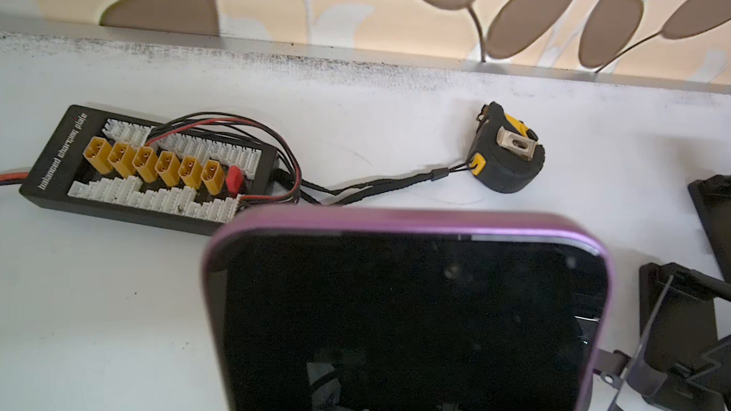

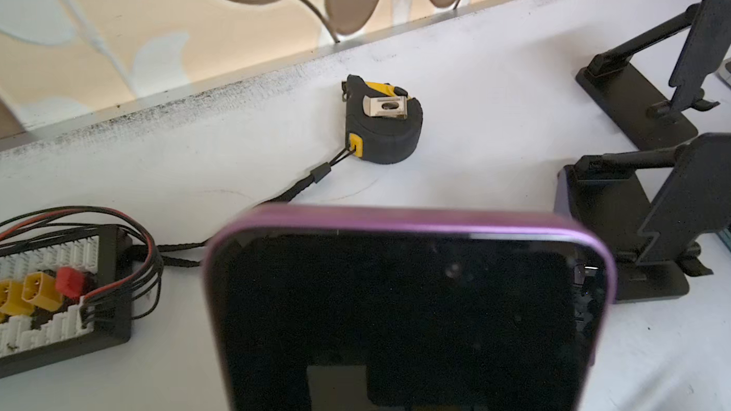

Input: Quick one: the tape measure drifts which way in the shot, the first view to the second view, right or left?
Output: Left
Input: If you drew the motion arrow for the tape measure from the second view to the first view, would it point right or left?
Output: Right
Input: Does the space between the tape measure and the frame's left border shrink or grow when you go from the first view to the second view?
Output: Shrink
